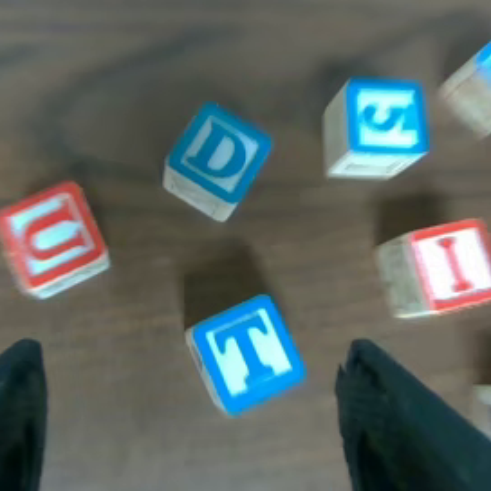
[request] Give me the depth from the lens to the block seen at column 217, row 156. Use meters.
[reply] 0.211
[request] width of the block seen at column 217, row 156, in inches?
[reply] 1.2
